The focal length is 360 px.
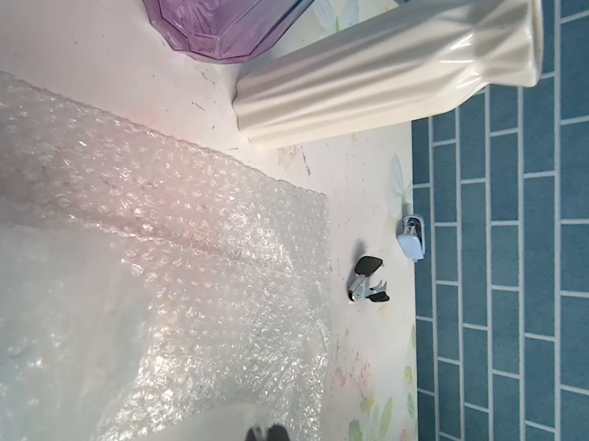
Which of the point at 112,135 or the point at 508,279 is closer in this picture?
the point at 112,135

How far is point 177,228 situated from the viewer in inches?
8.85

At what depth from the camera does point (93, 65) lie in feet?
0.607

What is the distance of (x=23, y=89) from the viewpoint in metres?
0.159

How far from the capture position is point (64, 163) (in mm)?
173

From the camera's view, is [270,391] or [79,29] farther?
[270,391]

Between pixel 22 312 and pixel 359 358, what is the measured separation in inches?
14.14

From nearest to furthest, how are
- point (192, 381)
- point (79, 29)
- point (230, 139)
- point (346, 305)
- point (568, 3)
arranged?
point (79, 29) → point (192, 381) → point (230, 139) → point (346, 305) → point (568, 3)

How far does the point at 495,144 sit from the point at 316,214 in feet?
1.205

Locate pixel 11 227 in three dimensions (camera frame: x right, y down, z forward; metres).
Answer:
(-0.131, 0.003, 0.154)

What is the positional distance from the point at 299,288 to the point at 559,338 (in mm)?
435

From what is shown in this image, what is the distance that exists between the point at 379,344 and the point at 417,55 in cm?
36.9

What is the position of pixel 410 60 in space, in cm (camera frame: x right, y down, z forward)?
(5.9, -7.7, 19.1)

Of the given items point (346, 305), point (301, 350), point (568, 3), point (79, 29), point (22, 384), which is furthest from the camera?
point (568, 3)

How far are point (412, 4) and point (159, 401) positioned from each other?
0.255 m

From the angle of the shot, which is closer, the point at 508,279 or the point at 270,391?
the point at 270,391

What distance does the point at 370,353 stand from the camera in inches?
17.78

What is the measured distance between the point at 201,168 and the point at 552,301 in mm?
538

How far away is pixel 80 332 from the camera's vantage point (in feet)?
0.580

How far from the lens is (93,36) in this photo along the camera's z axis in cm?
18.6

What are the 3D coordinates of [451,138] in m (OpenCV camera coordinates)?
(0.252, -0.123, 0.600)

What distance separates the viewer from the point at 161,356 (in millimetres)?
214

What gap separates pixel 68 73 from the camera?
0.175m
